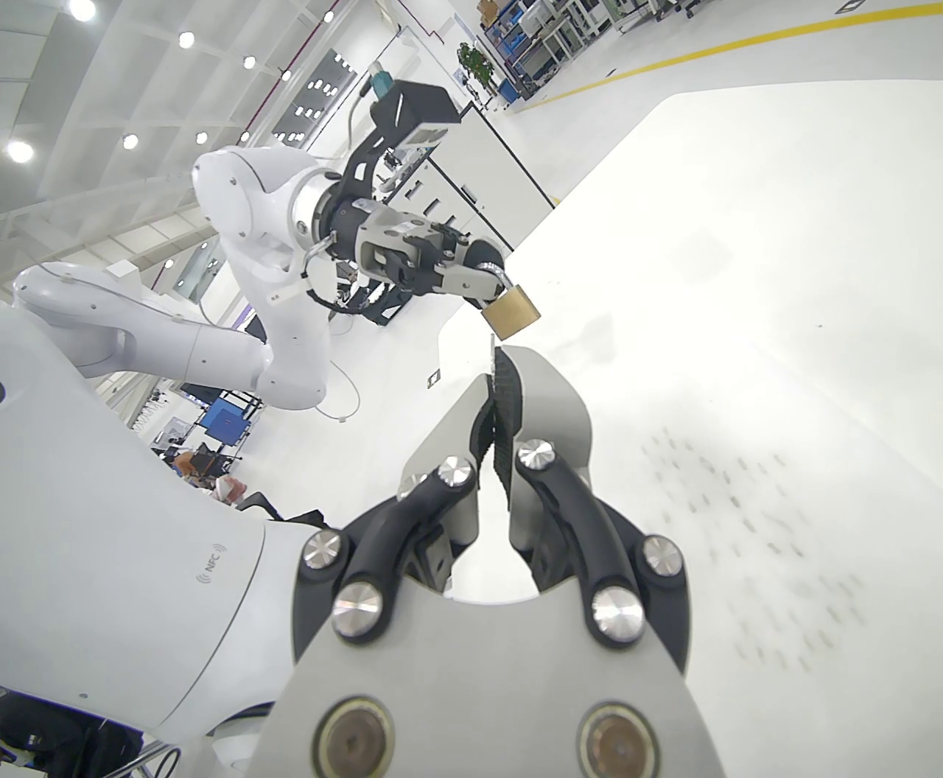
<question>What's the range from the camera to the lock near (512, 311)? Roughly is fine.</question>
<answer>About 28 centimetres</answer>
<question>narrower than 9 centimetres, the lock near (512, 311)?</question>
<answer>Yep</answer>
